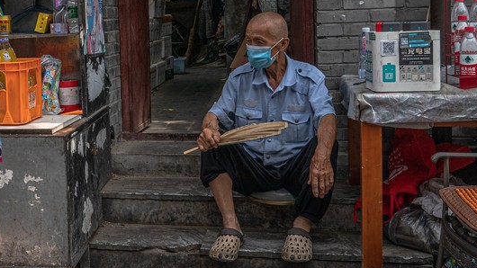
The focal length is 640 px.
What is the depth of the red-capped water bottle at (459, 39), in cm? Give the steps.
Edge pixels: (467, 14), (455, 74)
Physical size ≈ 33.8 cm
Size in pixels = √((467 - 455)² + (74 - 14)²) = 61 px
Distance = focal length · physical size / size in pixels = 640 · 33.8 / 61 = 354.6 cm
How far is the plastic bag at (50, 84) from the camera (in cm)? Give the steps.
Edge pixels: (51, 55), (50, 114)
Physical size ≈ 39.3 cm
Size in pixels = √((51 - 50)² + (114 - 55)²) = 59 px
Distance = focal length · physical size / size in pixels = 640 · 39.3 / 59 = 426.3 cm
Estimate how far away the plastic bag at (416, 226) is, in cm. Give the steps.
Edge pixels: (385, 227), (439, 242)
Physical size ≈ 33.1 cm
Size in pixels = √((439 - 385)² + (242 - 227)²) = 56 px
Distance = focal length · physical size / size in pixels = 640 · 33.1 / 56 = 378.3 cm
